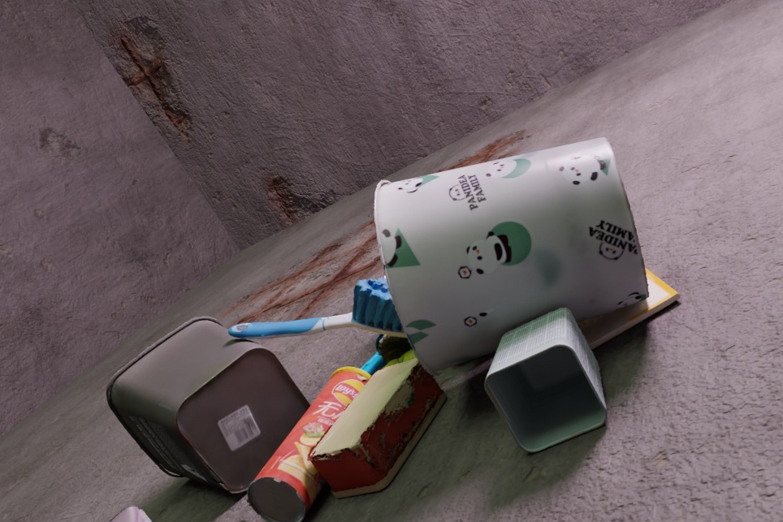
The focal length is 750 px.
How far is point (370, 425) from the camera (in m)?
0.81
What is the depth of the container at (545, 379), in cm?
71.9
